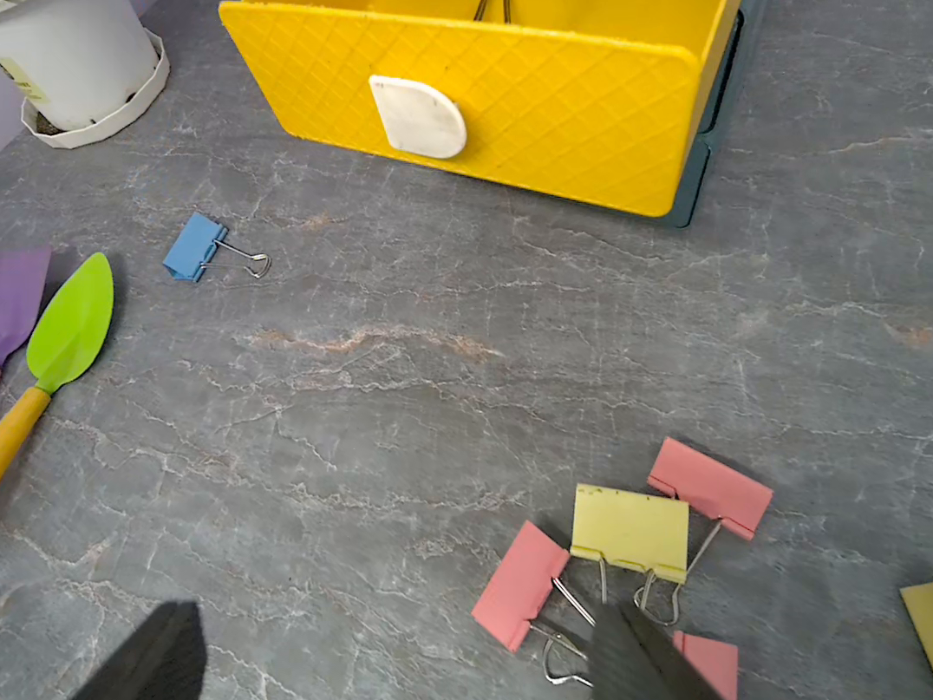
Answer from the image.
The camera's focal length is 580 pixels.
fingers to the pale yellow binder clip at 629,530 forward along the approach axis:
14 cm
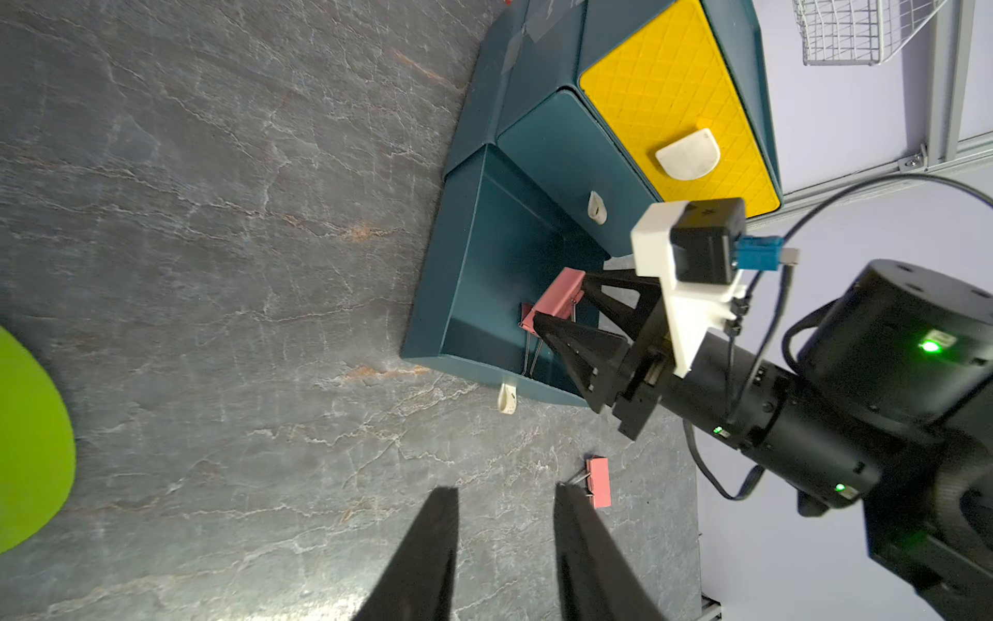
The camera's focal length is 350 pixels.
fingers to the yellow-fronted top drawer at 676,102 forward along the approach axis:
18 cm
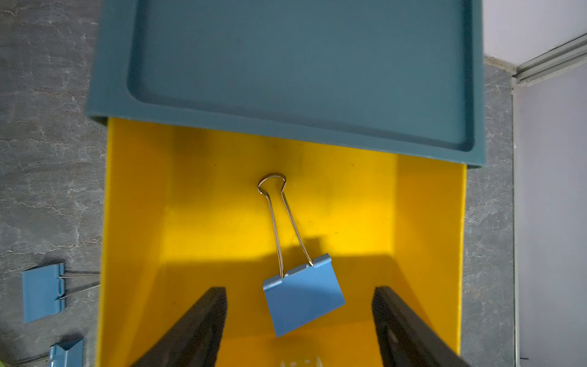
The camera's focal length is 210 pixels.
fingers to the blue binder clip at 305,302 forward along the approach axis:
3 cm
